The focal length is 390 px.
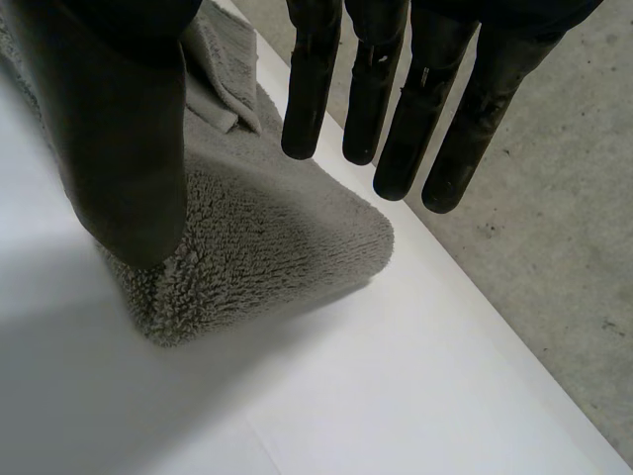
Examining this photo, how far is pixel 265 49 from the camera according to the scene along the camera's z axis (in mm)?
731

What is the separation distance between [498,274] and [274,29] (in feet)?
2.031

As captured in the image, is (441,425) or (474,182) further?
(474,182)

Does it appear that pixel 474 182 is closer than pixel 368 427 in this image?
No

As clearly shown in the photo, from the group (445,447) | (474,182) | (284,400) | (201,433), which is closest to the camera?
(201,433)

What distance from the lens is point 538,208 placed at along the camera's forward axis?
0.572m

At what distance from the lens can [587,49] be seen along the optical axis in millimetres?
532

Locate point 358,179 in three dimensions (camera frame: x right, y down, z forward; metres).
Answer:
(0.066, -0.079, 0.567)

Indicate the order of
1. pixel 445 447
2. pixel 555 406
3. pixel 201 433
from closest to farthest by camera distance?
pixel 201 433 → pixel 445 447 → pixel 555 406

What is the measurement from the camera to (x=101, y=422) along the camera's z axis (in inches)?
4.59

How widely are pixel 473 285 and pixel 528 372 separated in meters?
0.153

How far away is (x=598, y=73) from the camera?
0.528 meters

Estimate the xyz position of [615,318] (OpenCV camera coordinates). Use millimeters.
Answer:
(419, 116, 535)

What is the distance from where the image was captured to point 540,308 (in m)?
0.578

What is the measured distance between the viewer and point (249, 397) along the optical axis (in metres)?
0.161

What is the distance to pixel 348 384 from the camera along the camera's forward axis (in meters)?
0.208

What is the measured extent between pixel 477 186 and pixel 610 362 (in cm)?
30.9

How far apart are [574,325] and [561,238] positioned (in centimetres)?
12.6

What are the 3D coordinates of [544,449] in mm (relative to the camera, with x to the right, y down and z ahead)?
(210, 196, 350)

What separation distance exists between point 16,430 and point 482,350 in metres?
0.409

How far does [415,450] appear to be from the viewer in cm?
21.1

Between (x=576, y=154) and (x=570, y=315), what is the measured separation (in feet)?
0.755

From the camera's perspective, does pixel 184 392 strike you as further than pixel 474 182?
No
